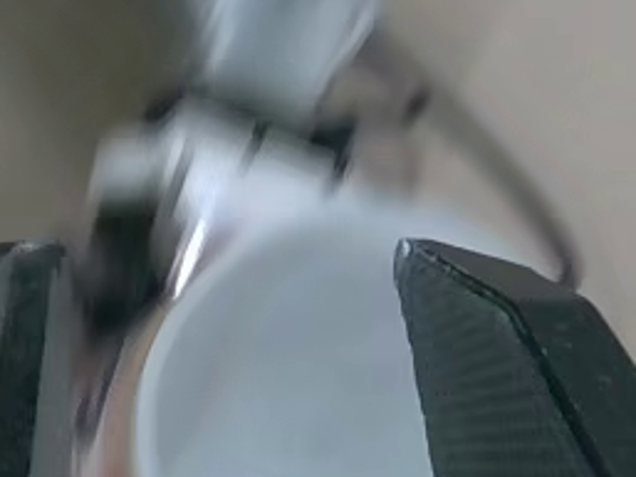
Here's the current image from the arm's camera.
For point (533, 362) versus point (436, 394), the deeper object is point (436, 394).
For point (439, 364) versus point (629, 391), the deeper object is point (439, 364).
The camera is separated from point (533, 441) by 2.9 in.
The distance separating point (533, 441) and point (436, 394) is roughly 0.9 in.
